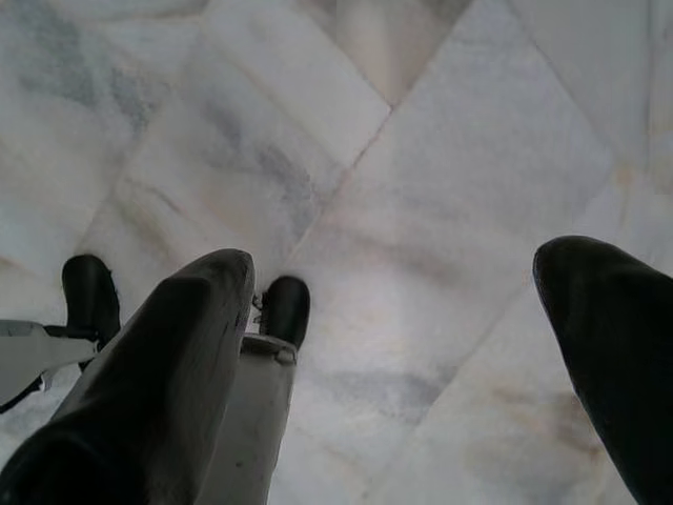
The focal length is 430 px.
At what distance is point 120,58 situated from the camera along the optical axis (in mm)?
615

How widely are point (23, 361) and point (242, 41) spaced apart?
0.486 metres

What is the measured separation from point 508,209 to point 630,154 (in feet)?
0.661

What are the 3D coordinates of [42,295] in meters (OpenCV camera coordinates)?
(-0.443, 0.067, 0.643)

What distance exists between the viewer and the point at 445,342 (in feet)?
2.162

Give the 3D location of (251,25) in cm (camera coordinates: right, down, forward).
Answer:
(-12.2, -32.4, 61.2)

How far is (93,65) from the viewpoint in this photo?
61.6 centimetres

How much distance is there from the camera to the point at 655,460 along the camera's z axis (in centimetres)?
6.5

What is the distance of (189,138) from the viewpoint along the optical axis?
626mm

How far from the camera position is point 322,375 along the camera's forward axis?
2.166 ft

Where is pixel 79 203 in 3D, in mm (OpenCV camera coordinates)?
(-381, -70, 632)

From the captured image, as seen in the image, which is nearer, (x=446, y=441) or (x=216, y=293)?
(x=216, y=293)

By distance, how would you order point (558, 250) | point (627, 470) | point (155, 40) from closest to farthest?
1. point (627, 470)
2. point (558, 250)
3. point (155, 40)

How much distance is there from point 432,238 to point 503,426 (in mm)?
321

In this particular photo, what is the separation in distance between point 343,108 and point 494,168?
9.51 inches

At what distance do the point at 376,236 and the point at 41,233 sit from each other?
50.0cm

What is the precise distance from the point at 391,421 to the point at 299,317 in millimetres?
226

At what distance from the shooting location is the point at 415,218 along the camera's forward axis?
640 millimetres

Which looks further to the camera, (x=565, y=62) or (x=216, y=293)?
(x=565, y=62)

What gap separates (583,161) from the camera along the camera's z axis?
2.093 ft

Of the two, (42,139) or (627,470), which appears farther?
(42,139)

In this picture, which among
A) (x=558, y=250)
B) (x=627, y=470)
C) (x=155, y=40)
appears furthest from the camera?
(x=155, y=40)

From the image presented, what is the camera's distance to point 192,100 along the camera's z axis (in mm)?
621
